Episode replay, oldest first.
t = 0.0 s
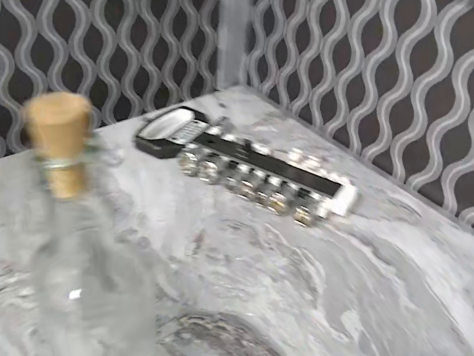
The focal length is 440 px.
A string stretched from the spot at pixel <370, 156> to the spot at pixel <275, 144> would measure 15.0 cm.
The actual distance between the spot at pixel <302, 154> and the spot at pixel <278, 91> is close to 23.7 cm.
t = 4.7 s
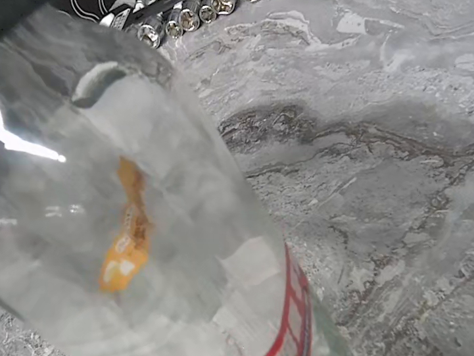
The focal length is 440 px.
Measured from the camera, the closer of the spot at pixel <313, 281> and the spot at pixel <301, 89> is the spot at pixel <313, 281>.
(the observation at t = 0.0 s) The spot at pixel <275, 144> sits 69.8 cm from the camera.
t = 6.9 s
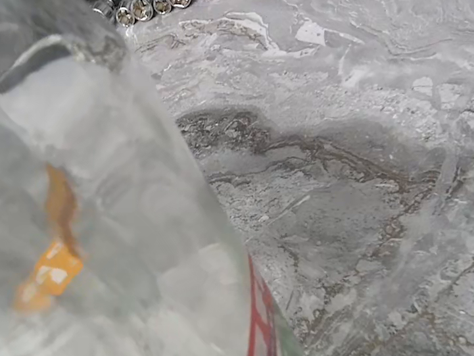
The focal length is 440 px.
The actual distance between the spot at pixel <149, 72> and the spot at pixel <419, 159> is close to 26.3 cm.
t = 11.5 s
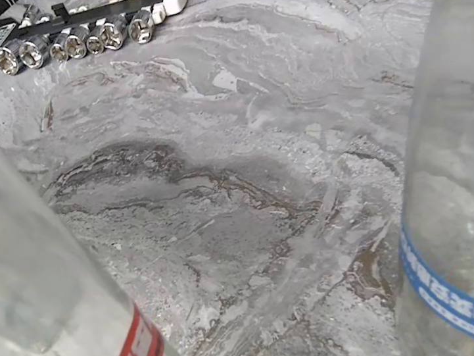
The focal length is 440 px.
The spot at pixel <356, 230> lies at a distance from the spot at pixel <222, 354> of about 10.6 cm.
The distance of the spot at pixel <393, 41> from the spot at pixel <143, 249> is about 26.4 cm.
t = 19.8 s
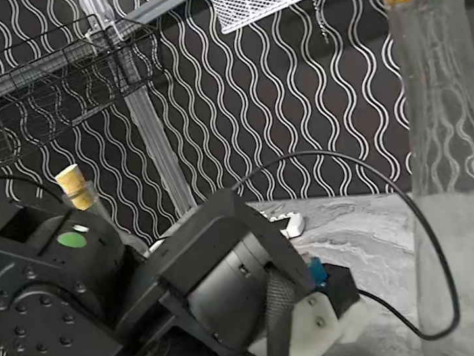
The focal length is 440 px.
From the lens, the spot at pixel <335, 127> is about 77.3 cm away.
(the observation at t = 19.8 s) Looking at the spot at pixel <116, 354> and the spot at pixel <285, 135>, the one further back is the spot at pixel <285, 135>.
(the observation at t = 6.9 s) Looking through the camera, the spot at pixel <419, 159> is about 26.7 cm away.
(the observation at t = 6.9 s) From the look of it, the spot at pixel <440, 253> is 22.9 cm from the camera.
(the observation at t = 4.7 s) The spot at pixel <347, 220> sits 28.1 cm from the camera.
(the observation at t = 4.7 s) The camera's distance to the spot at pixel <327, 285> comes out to 26.1 cm.
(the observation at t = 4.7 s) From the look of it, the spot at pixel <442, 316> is 22.2 cm from the camera.
